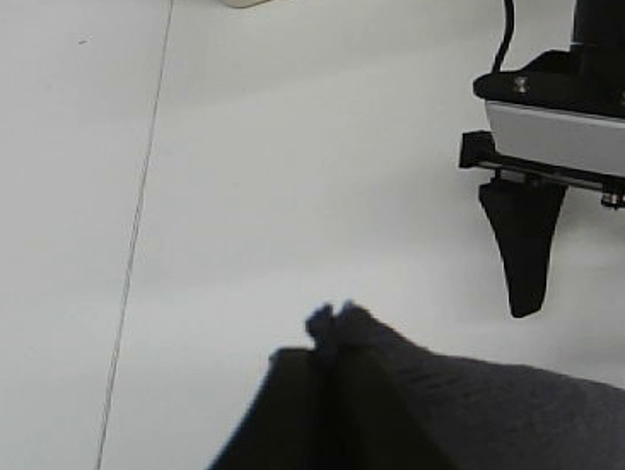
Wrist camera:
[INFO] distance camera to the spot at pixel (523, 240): 44.3 cm
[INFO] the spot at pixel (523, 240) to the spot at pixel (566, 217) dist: 9.3 cm
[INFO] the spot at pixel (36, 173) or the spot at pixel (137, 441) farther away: The spot at pixel (36, 173)
